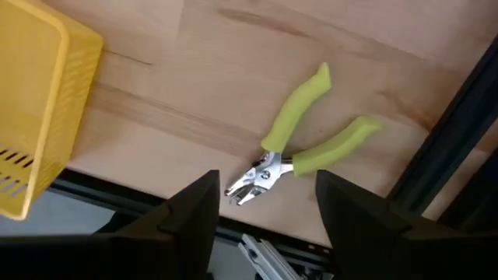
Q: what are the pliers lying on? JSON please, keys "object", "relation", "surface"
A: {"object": "pliers", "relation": "on", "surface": "wood-look surface"}
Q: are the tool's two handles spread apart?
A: yes, spread apart
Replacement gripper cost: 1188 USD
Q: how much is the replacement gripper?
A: 1188 USD
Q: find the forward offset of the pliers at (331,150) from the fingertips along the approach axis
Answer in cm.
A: 7.6 centimeters
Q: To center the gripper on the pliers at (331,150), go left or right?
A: right
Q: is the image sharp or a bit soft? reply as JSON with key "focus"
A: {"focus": "a bit soft"}
